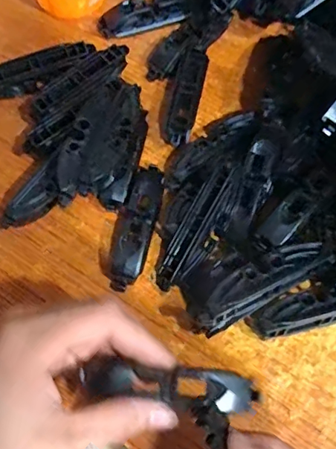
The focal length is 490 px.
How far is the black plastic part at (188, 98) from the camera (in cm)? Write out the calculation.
Endpoints: (196, 49), (172, 146)
Real size ≈ 6.8 cm
Size in the image = √((196 − 172)² + (146 − 49)²) = 100 px
Depth = focal length × real size / size in the image = 490 × 6.8 / 100 = 33.3 cm
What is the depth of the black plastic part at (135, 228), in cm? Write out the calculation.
Endpoints: (151, 166), (115, 290)
Real size ≈ 8.0 cm
Size in the image = √((151 − 115)² + (290 − 166)²) = 129 px
Depth = focal length × real size / size in the image = 490 × 8.0 / 129 = 30.4 cm
